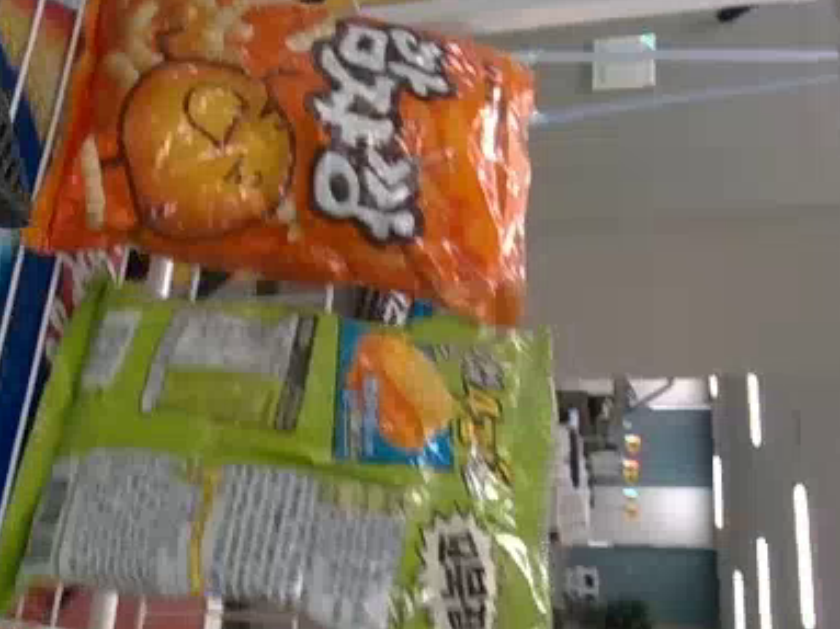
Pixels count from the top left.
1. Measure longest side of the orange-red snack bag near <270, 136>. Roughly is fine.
About 8 in.
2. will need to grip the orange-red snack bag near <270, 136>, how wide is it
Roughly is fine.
About 5 in.
